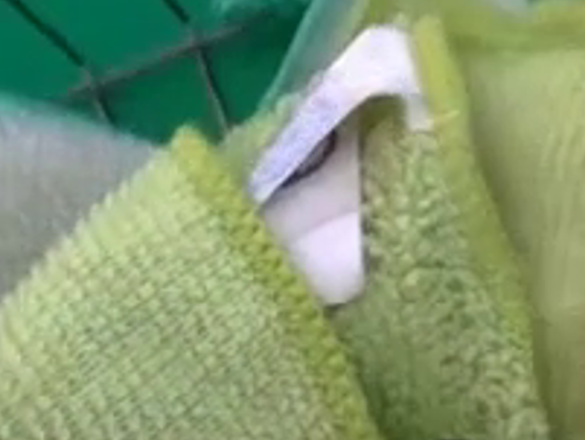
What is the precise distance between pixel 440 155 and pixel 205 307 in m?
0.03

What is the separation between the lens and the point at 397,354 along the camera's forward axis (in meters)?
0.12

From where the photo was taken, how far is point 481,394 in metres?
0.11

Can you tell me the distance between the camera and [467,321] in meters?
0.11

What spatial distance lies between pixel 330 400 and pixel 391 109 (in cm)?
3.7

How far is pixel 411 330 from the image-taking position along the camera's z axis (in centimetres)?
11.5

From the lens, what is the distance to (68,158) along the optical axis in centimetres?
14.4

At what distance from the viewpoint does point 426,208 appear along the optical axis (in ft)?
0.38

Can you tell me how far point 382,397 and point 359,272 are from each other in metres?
0.02

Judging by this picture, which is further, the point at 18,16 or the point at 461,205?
the point at 18,16

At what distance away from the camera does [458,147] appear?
116mm

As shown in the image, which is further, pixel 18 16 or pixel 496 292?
pixel 18 16

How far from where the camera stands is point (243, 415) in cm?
11.1

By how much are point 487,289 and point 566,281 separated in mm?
10

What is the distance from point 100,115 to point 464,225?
0.14 metres

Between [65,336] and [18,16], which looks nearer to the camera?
[65,336]

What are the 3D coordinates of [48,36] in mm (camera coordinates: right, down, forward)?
(-53, -41, 235)

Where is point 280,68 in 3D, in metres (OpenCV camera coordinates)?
(-0.001, -0.035, 0.228)

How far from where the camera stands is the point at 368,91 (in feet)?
0.39

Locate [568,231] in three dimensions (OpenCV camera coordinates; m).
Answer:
(0.034, 0.001, 0.114)

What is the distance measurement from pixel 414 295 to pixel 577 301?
0.067 ft
